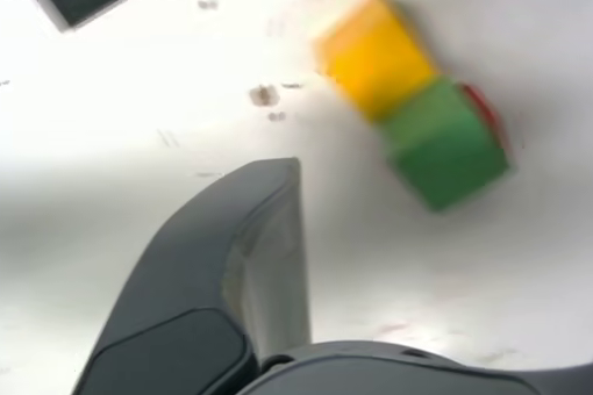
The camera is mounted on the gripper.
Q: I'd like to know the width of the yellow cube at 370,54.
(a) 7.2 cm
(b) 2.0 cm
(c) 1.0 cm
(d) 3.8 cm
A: (d)
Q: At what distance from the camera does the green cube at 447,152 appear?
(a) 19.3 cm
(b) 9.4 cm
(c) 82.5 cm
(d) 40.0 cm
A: (a)
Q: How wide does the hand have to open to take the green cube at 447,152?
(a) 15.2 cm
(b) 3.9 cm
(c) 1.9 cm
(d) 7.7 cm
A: (b)
